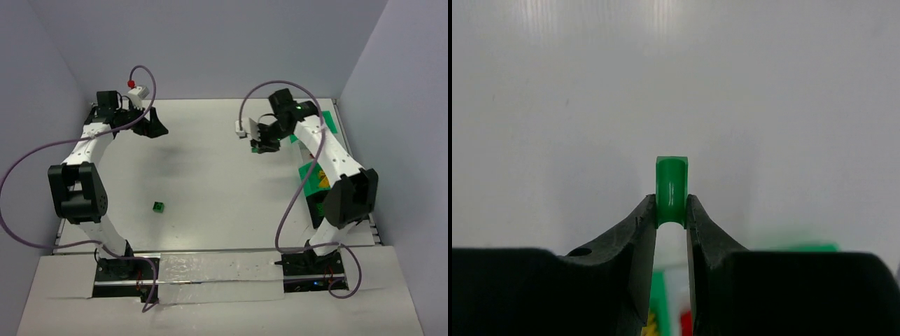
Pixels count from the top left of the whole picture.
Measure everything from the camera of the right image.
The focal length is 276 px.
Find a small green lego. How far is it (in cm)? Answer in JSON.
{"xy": [672, 188], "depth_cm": 13.6}
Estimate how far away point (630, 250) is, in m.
0.08
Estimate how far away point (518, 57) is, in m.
0.27
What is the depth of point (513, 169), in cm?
29.8
